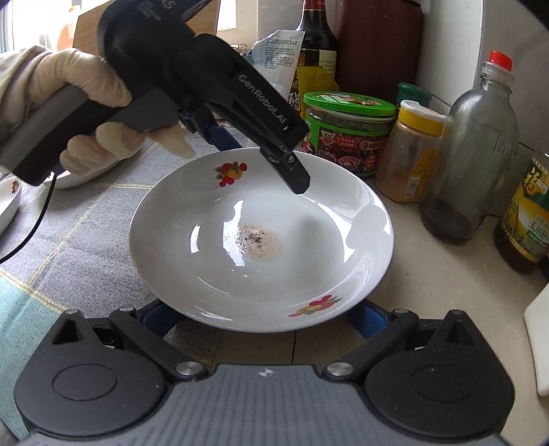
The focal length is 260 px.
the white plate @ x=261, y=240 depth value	7.4 inches
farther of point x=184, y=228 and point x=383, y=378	point x=184, y=228
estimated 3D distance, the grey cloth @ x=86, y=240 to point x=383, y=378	9.5 inches
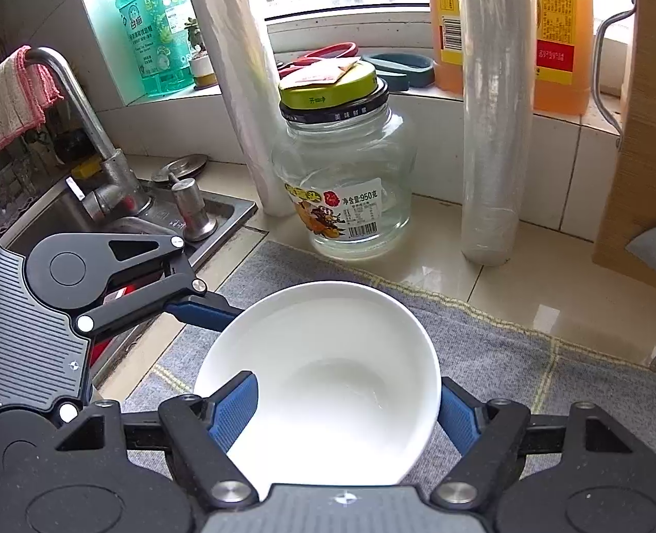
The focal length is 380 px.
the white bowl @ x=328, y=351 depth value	6.8 inches
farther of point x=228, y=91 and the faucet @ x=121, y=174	the faucet @ x=121, y=174
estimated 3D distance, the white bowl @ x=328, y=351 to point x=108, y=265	4.3 inches
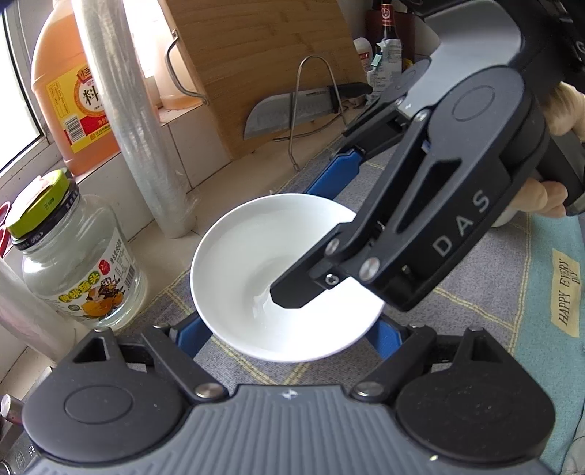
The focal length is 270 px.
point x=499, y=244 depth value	9.5 inches
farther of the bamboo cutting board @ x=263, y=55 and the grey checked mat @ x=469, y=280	the bamboo cutting board
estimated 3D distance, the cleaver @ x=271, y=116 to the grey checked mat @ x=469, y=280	11.6 inches
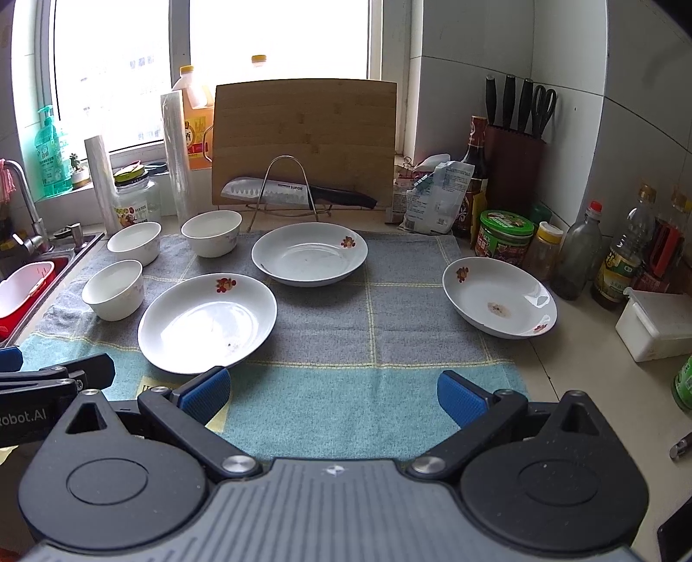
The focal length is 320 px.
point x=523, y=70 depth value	18.9 inches
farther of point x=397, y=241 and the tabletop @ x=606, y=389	point x=397, y=241
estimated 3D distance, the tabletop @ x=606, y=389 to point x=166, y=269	28.1 inches
